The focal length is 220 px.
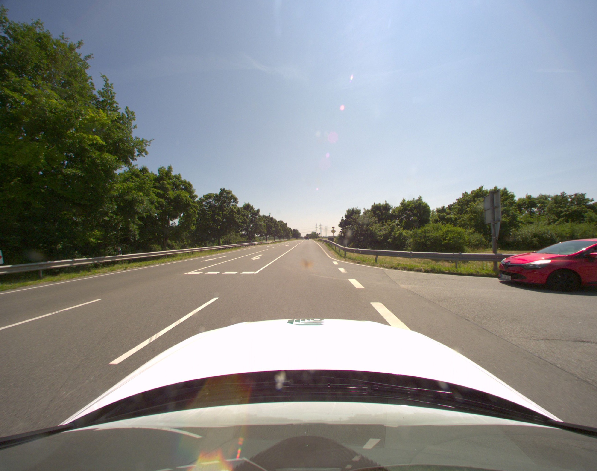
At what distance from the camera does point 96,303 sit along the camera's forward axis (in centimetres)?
563

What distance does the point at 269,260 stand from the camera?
49.2 ft

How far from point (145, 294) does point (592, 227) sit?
158ft

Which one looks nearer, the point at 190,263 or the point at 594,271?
the point at 594,271

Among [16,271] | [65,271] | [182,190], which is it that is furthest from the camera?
[182,190]

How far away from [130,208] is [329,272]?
12312mm

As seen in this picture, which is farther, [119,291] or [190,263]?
[190,263]

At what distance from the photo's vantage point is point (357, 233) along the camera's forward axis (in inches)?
1499

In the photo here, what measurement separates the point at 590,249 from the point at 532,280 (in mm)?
2313

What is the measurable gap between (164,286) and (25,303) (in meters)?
2.96

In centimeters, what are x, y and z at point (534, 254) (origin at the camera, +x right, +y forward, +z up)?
(715, 687, -60)

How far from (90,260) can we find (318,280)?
11845 mm

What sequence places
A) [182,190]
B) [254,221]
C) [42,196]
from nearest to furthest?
1. [42,196]
2. [182,190]
3. [254,221]

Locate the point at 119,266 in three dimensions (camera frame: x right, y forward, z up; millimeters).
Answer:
(-10387, 12661, -1802)

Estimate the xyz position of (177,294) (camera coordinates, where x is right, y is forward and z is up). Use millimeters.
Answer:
(-3419, 6125, -1636)

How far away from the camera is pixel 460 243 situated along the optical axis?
86.4ft

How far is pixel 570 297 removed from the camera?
5.31 meters

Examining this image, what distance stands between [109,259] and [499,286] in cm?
1747

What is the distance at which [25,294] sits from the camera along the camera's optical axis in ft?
21.5

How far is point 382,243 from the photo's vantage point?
34.8 metres

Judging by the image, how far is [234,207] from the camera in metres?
34.5

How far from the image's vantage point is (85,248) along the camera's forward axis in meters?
14.2

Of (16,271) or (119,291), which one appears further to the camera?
(16,271)
